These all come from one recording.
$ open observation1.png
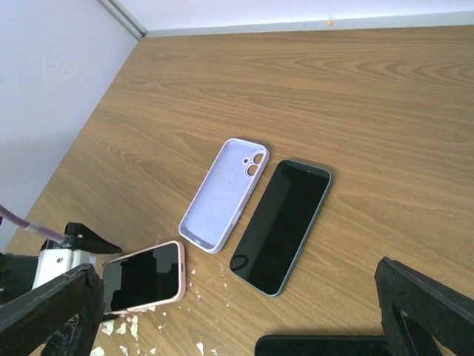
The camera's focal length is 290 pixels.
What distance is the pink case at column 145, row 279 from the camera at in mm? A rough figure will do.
Approx. 386mm.

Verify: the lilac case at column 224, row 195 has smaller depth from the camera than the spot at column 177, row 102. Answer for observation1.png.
Yep.

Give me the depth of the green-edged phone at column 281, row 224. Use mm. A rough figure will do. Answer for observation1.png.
Approx. 318mm.

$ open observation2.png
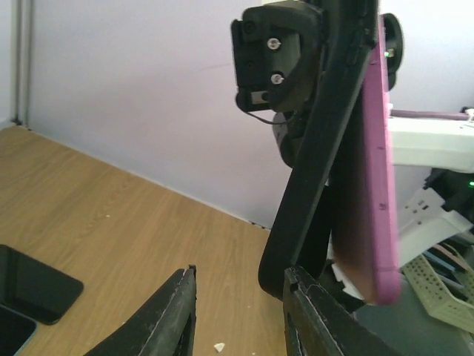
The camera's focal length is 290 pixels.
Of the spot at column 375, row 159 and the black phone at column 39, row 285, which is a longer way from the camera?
The black phone at column 39, row 285.

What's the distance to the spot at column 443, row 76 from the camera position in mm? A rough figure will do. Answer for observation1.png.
Approx. 300mm.

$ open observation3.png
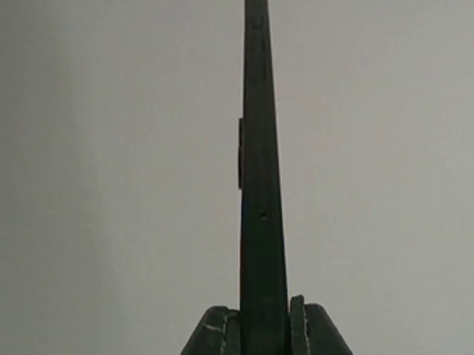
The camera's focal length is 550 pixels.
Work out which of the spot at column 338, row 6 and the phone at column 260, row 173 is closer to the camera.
The phone at column 260, row 173.

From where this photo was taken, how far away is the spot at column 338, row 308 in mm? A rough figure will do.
Approx. 481mm.

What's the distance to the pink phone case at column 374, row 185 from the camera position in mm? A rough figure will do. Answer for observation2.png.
Approx. 89mm.

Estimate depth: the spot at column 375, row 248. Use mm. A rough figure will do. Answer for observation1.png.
Approx. 268mm.

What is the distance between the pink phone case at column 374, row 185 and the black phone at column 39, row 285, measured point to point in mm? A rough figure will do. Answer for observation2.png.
Approx. 478mm.

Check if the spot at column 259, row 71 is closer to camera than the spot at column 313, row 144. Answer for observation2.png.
Nope.

